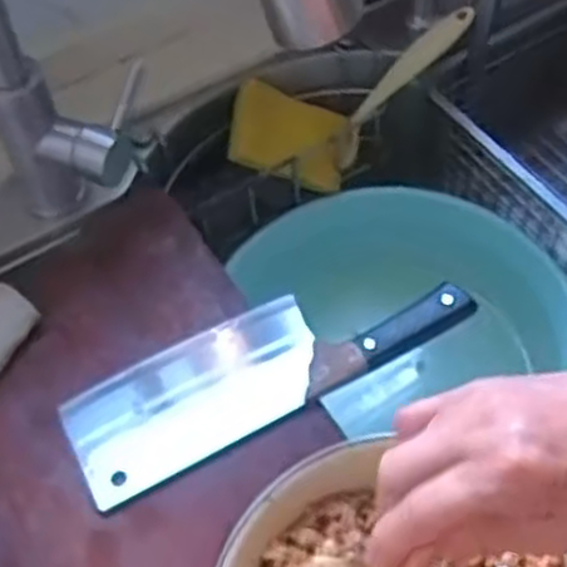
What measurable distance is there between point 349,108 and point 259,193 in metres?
0.13

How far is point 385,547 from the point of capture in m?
0.36

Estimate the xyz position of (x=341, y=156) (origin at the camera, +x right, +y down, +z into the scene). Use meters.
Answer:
(0.055, -0.119, 0.827)

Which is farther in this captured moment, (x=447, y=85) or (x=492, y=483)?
(x=447, y=85)

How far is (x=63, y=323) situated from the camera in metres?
0.67

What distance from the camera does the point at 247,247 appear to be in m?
0.82

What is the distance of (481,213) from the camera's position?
0.79 meters

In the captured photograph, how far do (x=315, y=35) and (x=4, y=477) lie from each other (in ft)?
1.15

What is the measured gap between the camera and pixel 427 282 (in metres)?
0.82

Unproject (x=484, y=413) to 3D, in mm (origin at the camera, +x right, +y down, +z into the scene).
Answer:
(79, 51, 347)

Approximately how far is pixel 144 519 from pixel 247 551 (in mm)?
121

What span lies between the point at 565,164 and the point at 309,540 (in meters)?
0.58

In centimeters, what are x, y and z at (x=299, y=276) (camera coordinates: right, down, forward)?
(1.6, -0.7, 83.5)

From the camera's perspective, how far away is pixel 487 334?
80.0 cm

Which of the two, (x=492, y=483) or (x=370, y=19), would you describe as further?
(x=370, y=19)

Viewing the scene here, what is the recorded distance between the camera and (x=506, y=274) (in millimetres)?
790

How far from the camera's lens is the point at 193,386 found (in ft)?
2.05

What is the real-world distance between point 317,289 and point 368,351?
22.5 centimetres

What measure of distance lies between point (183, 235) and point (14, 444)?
7.77 inches

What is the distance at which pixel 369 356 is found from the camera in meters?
0.62
